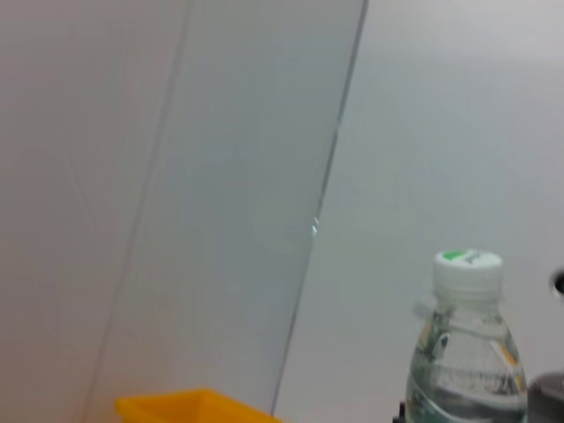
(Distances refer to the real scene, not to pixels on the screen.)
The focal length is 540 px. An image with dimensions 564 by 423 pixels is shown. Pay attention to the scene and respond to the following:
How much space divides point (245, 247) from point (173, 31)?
29.6 centimetres

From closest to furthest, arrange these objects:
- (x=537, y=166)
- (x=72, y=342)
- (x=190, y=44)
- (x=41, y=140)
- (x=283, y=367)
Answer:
(x=41, y=140), (x=72, y=342), (x=190, y=44), (x=537, y=166), (x=283, y=367)

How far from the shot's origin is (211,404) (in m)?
0.586

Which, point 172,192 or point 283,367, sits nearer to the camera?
point 172,192

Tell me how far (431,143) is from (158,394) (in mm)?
541

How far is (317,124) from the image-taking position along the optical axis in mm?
848

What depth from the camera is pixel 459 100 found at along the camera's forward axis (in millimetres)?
834

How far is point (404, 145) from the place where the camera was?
857 millimetres

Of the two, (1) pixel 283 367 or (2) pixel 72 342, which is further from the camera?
(1) pixel 283 367

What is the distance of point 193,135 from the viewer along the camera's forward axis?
1.940 feet

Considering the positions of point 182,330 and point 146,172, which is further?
point 182,330

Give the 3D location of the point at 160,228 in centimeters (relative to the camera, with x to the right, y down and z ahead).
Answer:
(-12.2, 1.6, 56.8)

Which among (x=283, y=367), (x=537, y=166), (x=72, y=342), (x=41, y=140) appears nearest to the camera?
(x=41, y=140)

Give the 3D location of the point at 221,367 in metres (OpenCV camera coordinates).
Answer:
(-0.072, 0.204, 0.715)

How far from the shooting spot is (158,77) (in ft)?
1.747

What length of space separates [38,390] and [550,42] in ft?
2.628

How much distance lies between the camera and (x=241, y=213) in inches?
27.56

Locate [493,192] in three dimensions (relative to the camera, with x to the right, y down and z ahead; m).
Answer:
(0.319, -0.031, 0.793)

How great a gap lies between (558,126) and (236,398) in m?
0.600

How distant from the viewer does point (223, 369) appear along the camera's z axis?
2.365ft

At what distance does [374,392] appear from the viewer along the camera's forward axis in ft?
2.664

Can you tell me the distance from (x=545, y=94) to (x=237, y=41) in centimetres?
46.3

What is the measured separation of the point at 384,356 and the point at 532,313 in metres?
0.216
